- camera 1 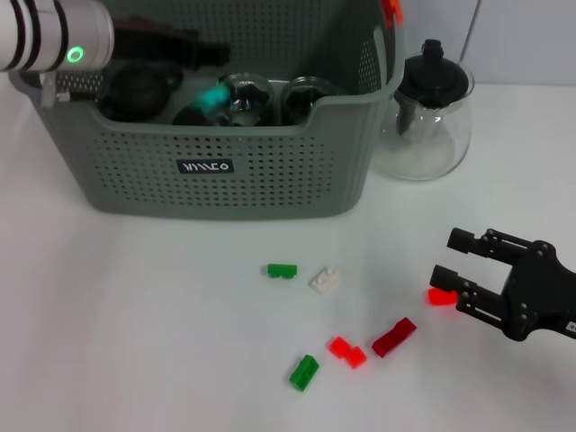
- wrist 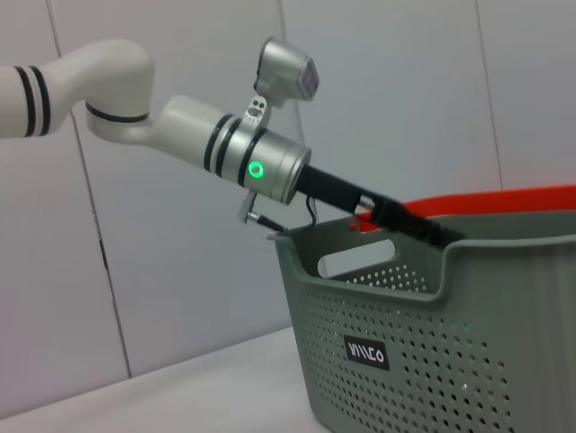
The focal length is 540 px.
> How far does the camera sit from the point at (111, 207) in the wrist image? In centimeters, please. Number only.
85.4
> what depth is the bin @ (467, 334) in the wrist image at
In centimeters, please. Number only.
33.7
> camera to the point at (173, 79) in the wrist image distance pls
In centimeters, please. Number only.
88.2
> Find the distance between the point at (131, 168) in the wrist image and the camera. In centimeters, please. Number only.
86.3
